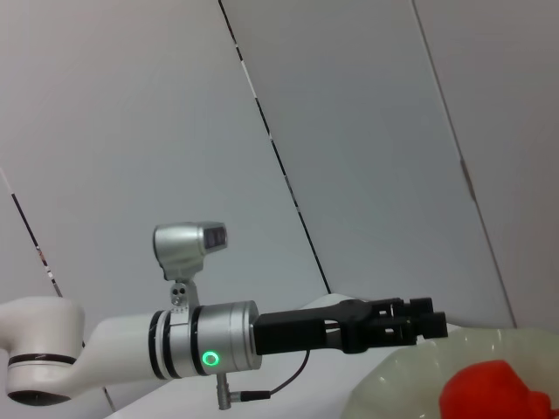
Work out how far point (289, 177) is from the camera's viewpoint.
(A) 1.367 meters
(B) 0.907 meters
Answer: (B) 0.907 meters
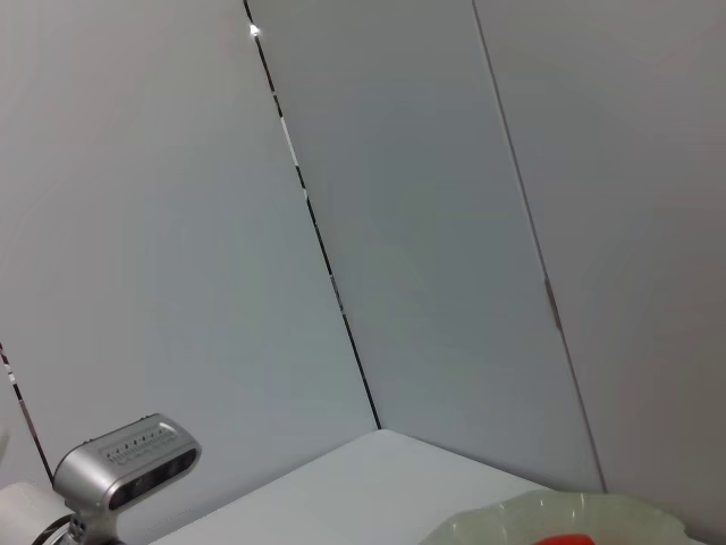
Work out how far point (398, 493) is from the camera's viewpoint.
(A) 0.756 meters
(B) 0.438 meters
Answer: (A) 0.756 meters
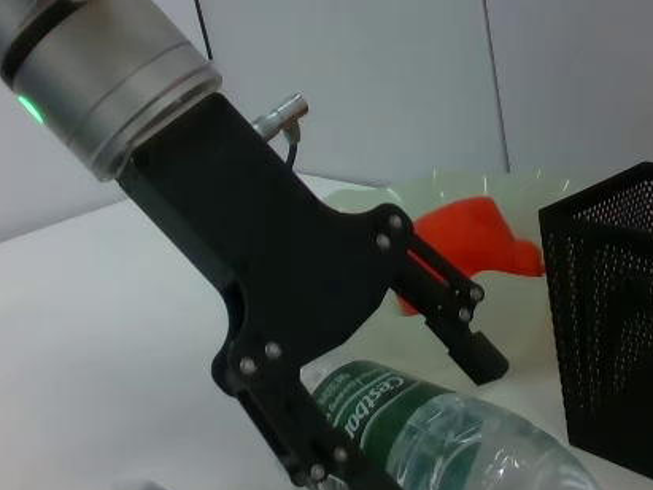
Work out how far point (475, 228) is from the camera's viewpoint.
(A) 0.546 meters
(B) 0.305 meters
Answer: (A) 0.546 meters
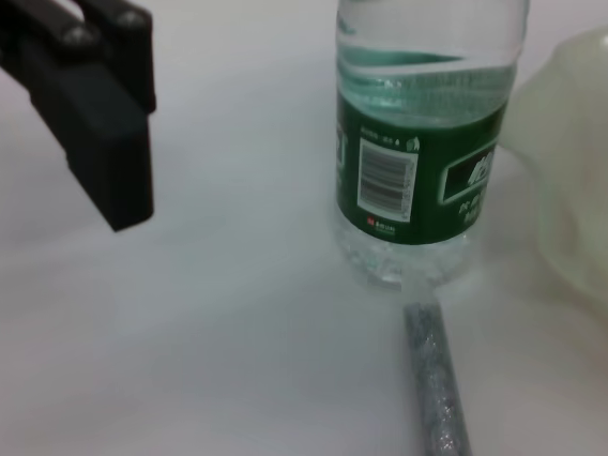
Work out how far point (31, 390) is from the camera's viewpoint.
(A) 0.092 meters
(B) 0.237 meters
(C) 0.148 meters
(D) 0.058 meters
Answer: (B) 0.237 meters
